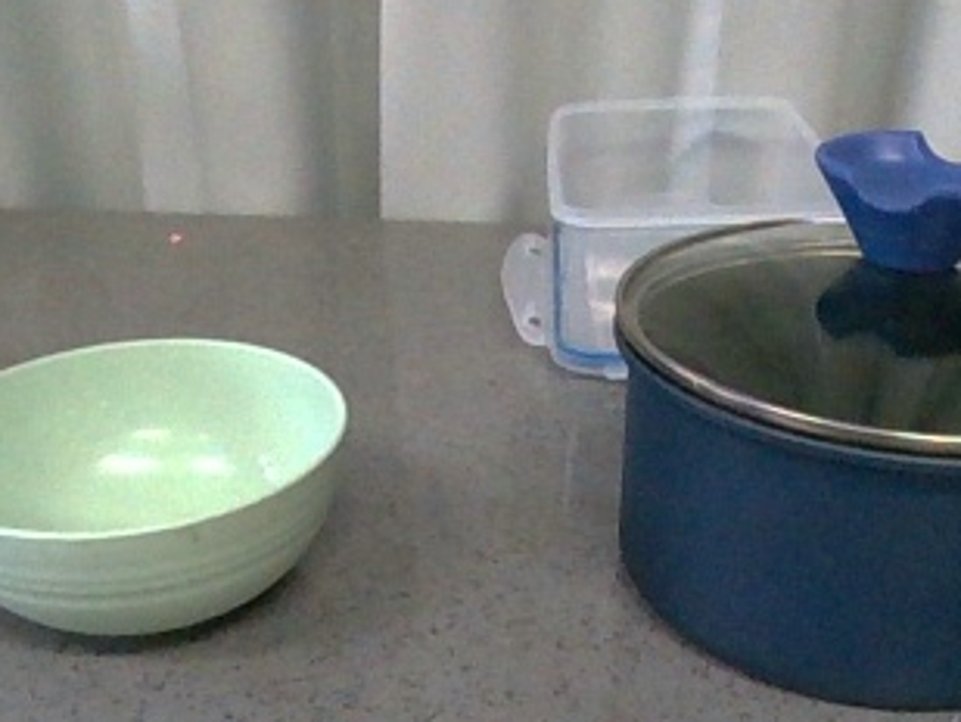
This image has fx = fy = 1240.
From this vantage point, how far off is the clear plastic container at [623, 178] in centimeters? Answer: The camera is separated from the clear plastic container at [623, 178] by 69.1 cm.
